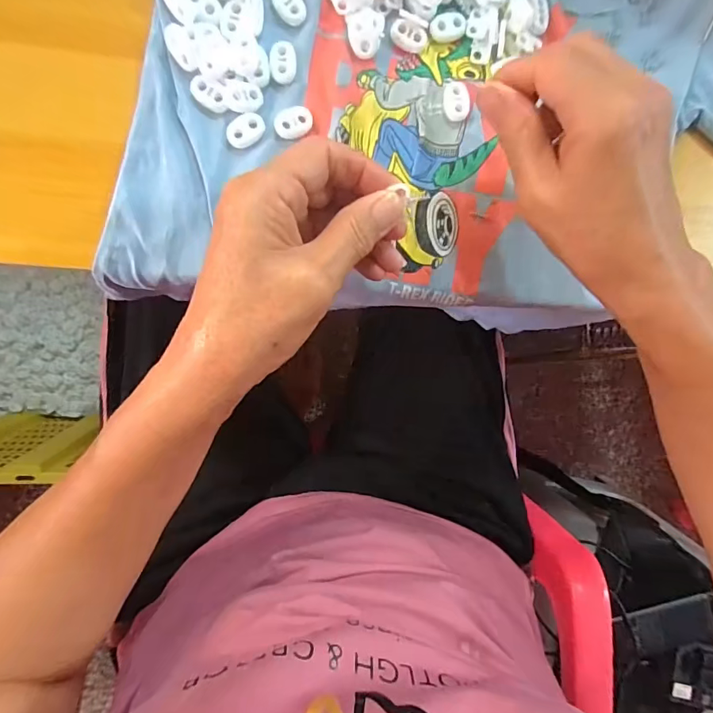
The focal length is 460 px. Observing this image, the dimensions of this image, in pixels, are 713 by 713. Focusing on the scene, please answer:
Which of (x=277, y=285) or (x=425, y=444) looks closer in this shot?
(x=277, y=285)

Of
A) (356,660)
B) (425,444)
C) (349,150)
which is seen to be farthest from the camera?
(425,444)

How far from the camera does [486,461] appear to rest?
429 mm

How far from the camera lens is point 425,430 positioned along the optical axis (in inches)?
16.57

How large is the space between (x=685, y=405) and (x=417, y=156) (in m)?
0.210

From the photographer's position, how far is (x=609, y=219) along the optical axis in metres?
0.209

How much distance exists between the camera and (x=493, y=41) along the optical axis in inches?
10.94

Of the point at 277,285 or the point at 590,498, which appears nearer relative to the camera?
the point at 277,285

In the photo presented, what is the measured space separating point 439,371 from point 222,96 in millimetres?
278

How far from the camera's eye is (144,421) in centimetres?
19.9

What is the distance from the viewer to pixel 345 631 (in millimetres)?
256

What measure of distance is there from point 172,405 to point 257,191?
97 mm

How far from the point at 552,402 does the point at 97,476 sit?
82.5 centimetres

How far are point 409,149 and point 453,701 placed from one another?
29.5 cm

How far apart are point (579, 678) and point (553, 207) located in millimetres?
373

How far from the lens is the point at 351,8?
26.5 centimetres

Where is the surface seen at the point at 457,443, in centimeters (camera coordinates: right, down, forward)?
(9.4, 8.1, 42.3)

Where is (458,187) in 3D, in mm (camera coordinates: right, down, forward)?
(65, -107, 288)

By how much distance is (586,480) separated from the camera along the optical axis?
835 mm

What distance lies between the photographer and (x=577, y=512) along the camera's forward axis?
64.9 centimetres

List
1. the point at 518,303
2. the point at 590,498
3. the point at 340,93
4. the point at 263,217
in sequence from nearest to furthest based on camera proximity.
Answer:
1. the point at 263,217
2. the point at 340,93
3. the point at 518,303
4. the point at 590,498

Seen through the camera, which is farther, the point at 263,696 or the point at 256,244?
the point at 263,696

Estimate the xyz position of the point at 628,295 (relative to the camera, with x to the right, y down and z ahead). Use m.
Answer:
(0.132, -0.030, 0.221)
